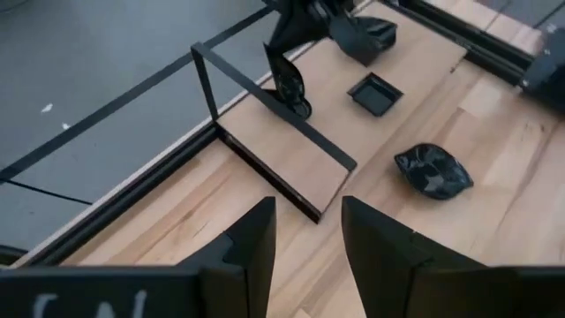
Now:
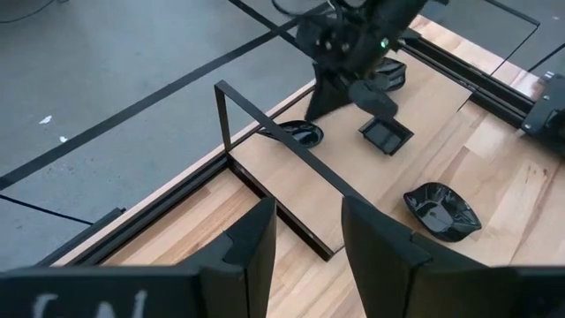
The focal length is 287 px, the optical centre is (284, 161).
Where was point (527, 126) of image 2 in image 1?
[525, 83]
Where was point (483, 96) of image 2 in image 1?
[479, 54]
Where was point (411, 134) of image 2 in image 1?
[401, 94]
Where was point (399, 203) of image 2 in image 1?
[390, 165]
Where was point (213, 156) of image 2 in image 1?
[201, 127]
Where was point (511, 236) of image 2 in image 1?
[505, 193]
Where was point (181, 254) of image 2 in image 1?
[174, 222]
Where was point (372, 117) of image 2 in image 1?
[361, 79]
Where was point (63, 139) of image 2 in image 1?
[65, 126]
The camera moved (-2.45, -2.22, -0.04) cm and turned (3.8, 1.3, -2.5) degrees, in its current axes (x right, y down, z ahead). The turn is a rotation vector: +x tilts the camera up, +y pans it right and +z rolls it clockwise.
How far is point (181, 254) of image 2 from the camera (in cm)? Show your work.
Same point in image 1: (174, 222)
Lens distortion: small
Without the rotation = (174, 222) rotated by (-3.8, -1.3, 2.5) degrees = (162, 238)
Disparity in x = 162 - 181 = -19 px
Pixels from centre = 162 - 284 = -122 px
Depth = (focal length · move right - pixels from centre · move ahead) / disparity = (287 · (-2.45) - (-122) · (-0.04)) / (-19) = (-703.15 - 4.88) / (-19) = -708.03 / (-19) = 37.3 cm
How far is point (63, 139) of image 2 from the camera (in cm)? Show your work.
Same point in image 1: (65, 126)
Lens distortion: small
Without the rotation = (65, 126) rotated by (-3.8, -1.3, 2.5) degrees = (57, 135)
Disparity in x = 57 - 63 = -6 px, too small to triangulate
Depth ≈ 139.6 cm
